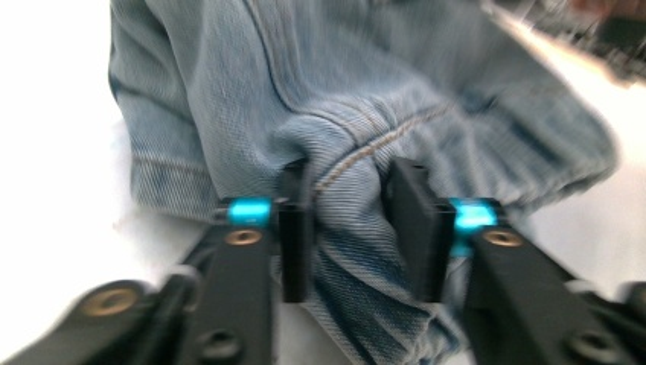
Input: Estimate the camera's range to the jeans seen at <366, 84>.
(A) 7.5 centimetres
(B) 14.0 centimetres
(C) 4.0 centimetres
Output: (B)
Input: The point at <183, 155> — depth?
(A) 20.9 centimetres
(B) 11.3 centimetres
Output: (B)
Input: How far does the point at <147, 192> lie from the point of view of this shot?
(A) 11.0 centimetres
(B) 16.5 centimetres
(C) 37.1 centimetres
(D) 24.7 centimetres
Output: (A)
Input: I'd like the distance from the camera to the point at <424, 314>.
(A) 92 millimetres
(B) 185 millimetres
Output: (A)
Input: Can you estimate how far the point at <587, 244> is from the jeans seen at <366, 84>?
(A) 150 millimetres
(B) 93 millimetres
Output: (A)
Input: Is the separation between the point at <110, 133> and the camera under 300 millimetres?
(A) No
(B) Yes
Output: (B)
